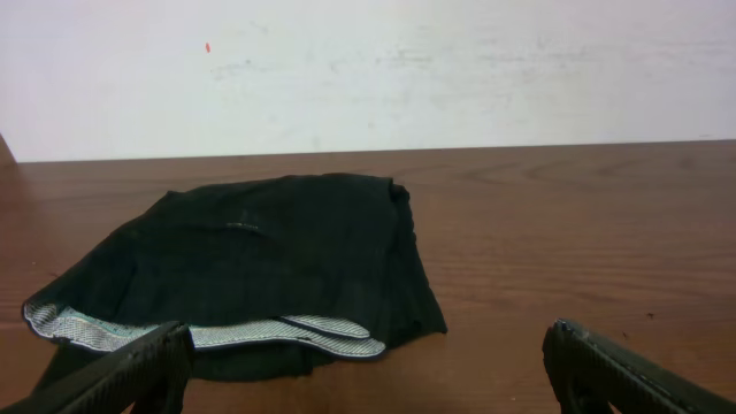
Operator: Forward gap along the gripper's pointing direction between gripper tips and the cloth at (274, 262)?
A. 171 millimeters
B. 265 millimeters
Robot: A
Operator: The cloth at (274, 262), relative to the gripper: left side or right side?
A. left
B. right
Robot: A
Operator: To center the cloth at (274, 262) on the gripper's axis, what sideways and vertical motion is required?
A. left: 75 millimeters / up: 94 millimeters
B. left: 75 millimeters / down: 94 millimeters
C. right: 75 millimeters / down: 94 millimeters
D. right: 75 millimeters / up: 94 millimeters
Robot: B
